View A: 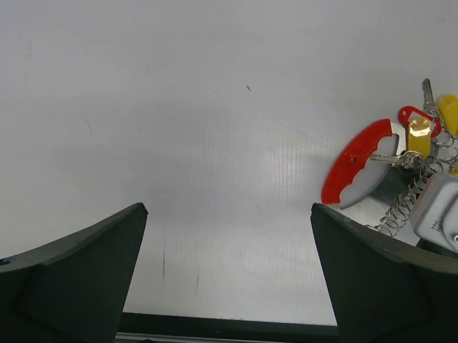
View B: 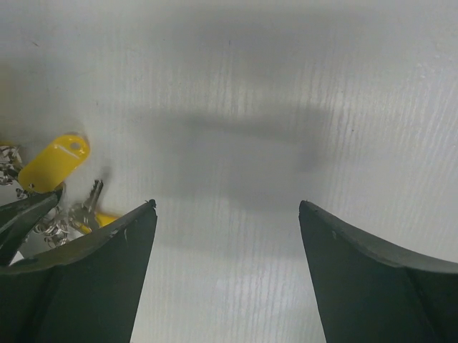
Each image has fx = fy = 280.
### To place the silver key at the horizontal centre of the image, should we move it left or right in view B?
Right.

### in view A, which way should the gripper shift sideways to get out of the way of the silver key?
Left.

